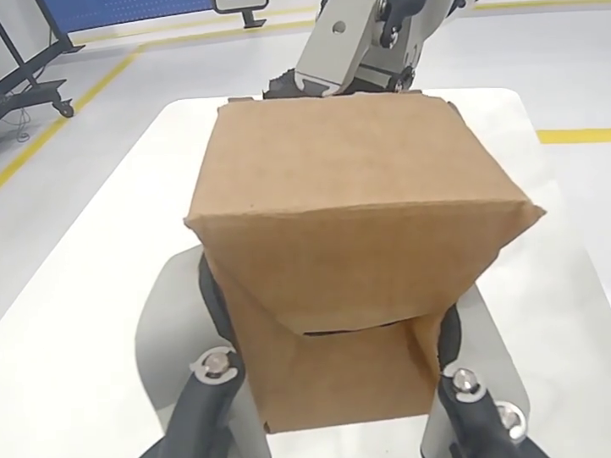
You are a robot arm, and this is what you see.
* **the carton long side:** 10.3 cm
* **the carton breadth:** 6.7 cm
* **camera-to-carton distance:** 8.9 cm
